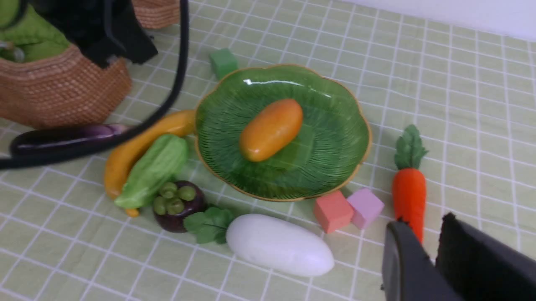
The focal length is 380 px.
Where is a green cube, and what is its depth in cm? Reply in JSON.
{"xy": [224, 63], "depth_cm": 61.9}
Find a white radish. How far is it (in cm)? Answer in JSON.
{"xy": [272, 243], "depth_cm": 42.7}
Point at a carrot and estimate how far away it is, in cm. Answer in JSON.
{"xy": [408, 188], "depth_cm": 48.5}
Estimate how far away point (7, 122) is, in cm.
57.2
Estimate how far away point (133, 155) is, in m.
0.506
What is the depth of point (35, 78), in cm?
46.3
